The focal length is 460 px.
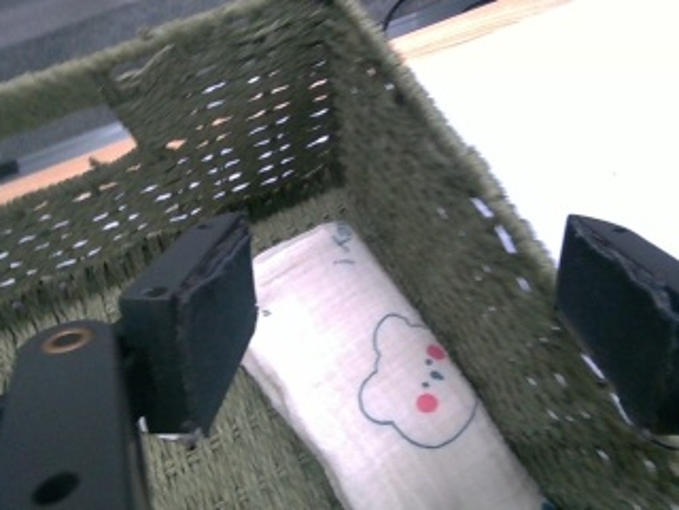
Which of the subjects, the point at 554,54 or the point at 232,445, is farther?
the point at 554,54

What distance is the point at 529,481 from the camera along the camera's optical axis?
191mm

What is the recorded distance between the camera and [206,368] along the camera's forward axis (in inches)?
3.31

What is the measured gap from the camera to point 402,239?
0.679 feet

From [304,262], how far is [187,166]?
72mm

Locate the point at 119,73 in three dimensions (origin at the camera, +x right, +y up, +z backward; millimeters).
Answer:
(-74, 62, -163)

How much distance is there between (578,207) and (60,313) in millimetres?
280

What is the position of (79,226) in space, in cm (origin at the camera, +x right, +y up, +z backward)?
(-11.7, 1.3, -21.8)

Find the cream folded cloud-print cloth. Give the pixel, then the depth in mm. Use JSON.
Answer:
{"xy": [393, 392], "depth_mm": 212}

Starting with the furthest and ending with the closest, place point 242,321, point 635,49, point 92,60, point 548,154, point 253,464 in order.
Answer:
point 635,49 > point 548,154 > point 253,464 > point 92,60 > point 242,321

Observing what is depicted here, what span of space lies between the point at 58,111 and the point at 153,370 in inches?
5.02

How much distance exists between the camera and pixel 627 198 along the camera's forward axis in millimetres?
254

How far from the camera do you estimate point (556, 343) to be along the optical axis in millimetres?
119

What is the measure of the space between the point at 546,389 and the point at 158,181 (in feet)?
0.598

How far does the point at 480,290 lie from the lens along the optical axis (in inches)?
6.14

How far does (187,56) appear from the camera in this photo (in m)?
0.168

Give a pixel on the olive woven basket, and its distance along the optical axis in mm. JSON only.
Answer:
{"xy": [425, 202], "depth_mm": 166}

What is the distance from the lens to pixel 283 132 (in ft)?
0.744

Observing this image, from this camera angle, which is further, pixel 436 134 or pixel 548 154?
pixel 548 154
